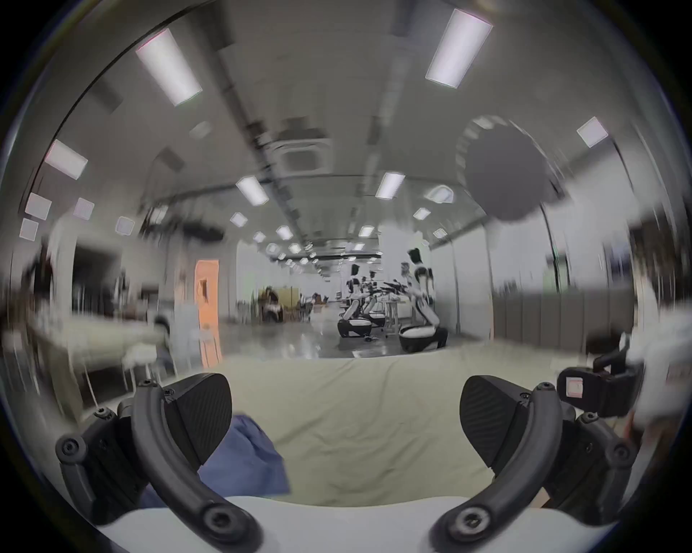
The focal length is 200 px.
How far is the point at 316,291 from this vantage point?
7.434 m

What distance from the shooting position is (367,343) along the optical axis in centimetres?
398.1

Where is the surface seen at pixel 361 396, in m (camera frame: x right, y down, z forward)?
(0.063, 0.495, 0.753)

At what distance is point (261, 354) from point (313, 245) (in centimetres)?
521.2

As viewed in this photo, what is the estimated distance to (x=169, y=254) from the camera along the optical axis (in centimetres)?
583.7

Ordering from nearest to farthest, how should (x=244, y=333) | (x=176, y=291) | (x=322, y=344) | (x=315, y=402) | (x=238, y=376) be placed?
(x=315, y=402)
(x=238, y=376)
(x=322, y=344)
(x=244, y=333)
(x=176, y=291)

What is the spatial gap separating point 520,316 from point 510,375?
503mm

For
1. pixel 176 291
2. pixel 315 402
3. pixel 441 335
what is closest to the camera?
pixel 315 402

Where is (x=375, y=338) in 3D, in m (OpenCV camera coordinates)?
(0.636, 1.355, 4.336)

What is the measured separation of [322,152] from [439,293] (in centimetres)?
377.8

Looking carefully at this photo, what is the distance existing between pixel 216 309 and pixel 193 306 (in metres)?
5.250

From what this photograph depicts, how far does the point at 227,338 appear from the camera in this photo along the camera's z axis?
4.073 m

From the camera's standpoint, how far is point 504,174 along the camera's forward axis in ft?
3.780

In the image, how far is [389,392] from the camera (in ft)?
2.575

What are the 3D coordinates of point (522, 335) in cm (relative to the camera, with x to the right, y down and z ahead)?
(116.0, 38.1, 98.6)

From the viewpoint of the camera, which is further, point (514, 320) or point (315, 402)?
point (514, 320)

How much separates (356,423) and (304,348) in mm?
3302

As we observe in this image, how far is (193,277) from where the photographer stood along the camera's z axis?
6.745m

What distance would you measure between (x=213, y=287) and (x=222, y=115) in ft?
20.726

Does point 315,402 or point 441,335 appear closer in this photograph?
point 315,402

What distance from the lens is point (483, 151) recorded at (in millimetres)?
1198

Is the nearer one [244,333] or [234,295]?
[244,333]

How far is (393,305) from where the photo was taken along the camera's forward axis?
4.380m
